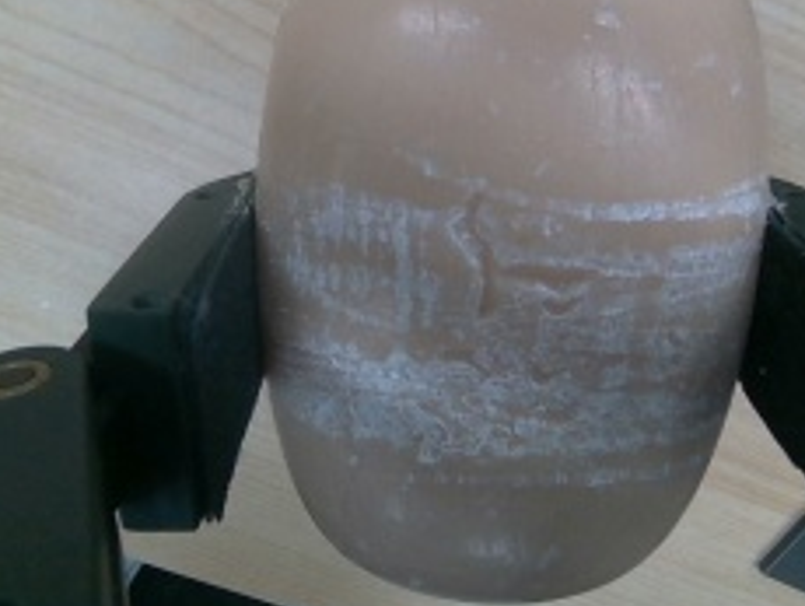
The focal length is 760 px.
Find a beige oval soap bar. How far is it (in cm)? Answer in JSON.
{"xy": [509, 204], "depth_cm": 6.9}
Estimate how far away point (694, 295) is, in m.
0.077
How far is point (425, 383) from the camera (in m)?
0.078
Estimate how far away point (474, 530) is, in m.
0.081
